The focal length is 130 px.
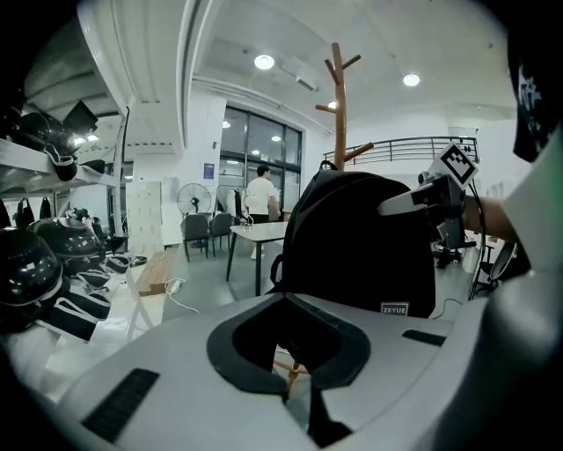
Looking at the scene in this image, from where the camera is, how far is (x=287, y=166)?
5.343 meters

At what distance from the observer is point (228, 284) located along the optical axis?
155.2cm

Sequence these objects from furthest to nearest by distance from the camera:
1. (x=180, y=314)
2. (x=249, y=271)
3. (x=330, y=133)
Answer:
(x=330, y=133) → (x=249, y=271) → (x=180, y=314)

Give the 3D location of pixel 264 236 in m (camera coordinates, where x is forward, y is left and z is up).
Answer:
(1.152, 0.152, -0.087)

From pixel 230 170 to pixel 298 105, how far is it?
11.619 ft

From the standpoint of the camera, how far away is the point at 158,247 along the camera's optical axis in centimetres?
263.2

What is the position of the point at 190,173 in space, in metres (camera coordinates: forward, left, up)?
(3.234, 2.626, 1.520)

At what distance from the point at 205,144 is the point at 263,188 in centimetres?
287.2

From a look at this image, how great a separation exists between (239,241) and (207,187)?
1934 mm

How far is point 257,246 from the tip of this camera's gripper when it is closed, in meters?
1.015

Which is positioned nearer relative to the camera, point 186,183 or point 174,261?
point 174,261

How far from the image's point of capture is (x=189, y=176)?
322.8 centimetres

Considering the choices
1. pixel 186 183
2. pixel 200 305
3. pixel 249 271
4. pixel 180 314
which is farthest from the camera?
pixel 186 183

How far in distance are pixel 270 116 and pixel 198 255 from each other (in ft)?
17.844

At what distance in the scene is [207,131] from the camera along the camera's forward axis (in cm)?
321.9

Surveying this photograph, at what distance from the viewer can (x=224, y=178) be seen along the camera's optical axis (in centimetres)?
410.0

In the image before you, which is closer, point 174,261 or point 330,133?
point 174,261

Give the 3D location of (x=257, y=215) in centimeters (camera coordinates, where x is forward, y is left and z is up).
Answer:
(236.2, 43.9, 20.4)

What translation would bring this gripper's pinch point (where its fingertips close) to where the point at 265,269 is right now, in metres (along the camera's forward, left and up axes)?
(1.952, 0.271, -0.630)

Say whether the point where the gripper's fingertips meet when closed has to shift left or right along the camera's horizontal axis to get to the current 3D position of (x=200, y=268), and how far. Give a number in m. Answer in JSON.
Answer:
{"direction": "left", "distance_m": 1.316}

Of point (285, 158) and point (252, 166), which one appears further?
point (285, 158)

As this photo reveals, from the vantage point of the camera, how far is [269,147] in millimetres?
4838

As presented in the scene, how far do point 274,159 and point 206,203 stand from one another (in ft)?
11.002

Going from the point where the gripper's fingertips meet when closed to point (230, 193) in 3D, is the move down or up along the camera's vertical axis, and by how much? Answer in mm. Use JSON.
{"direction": "up", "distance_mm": 1112}

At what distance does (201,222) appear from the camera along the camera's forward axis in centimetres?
205.8

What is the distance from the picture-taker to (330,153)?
566.3cm

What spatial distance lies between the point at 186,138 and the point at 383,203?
420.5cm
